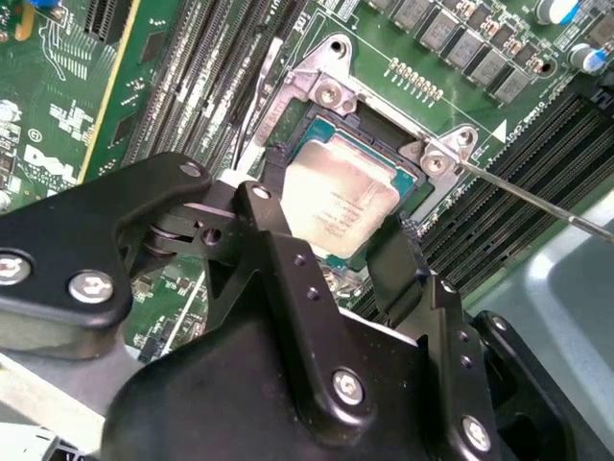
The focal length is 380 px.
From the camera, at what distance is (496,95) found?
0.125 meters

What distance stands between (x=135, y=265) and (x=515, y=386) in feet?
0.327

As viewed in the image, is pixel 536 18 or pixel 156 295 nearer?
pixel 536 18

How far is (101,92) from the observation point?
13.6 centimetres

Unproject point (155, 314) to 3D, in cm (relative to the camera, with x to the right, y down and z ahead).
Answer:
(-7.8, 4.5, 19.9)

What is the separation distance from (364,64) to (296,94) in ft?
0.080

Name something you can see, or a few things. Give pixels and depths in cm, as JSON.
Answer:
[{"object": "socket", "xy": [379, 144], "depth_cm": 13.9}]

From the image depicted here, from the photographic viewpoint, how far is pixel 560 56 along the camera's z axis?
4.81 inches

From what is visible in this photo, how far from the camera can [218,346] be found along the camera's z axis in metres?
0.064

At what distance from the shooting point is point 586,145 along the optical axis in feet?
0.445

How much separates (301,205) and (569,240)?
112mm

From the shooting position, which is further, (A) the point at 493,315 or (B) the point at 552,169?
(B) the point at 552,169

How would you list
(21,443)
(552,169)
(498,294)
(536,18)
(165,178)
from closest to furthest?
(165,178), (536,18), (552,169), (498,294), (21,443)

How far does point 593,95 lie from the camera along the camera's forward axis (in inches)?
4.56

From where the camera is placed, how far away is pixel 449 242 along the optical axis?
0.532 ft

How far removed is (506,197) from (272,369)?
12.2 cm

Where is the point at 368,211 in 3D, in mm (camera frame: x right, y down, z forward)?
(25, -7, 148)

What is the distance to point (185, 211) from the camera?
9.6 centimetres
